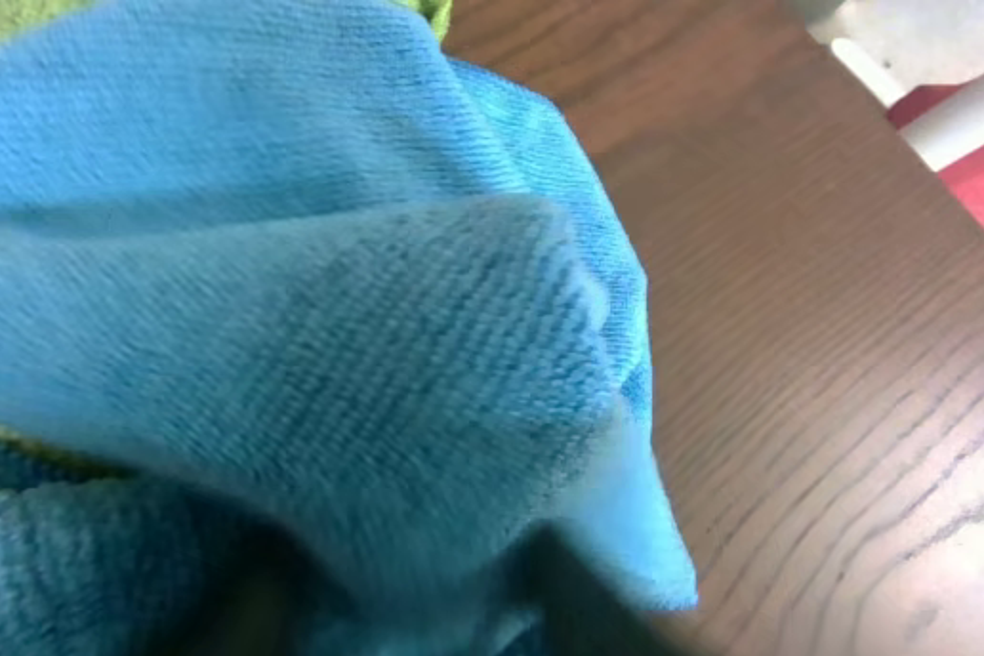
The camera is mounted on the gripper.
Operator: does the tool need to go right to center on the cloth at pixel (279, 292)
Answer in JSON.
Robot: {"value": false}
